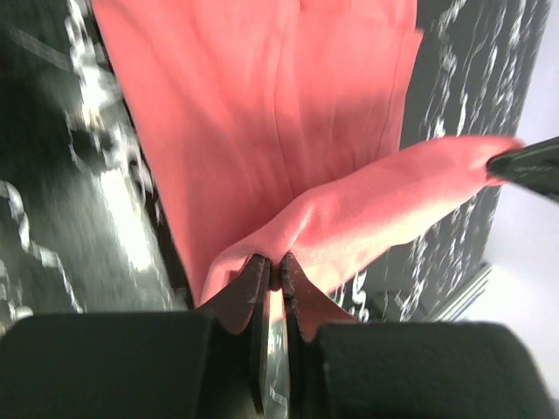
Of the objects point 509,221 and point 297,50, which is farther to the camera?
point 509,221

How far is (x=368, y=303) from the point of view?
1.462 ft

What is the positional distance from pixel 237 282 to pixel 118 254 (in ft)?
0.452

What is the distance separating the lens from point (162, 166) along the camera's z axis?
0.200m

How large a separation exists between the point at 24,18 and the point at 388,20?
242 mm

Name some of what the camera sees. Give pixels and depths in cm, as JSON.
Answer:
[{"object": "pink cloth", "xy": [288, 131], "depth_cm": 23.5}]

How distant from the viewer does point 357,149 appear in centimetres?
28.8

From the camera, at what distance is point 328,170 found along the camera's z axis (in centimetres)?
26.7

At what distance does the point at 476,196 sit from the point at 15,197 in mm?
598

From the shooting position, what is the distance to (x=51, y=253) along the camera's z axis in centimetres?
18.5

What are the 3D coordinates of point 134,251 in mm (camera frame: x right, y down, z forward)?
(-92, 25, 215)

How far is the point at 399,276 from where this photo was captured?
47.6 centimetres

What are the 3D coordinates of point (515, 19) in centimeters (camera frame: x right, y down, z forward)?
(29.7, -24.4, 42.6)

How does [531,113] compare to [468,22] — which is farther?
[531,113]

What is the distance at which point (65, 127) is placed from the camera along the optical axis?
6.62 inches

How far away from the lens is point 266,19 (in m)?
0.199

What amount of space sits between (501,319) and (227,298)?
92.1cm

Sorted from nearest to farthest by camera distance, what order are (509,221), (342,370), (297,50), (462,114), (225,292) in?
1. (342,370)
2. (225,292)
3. (297,50)
4. (462,114)
5. (509,221)
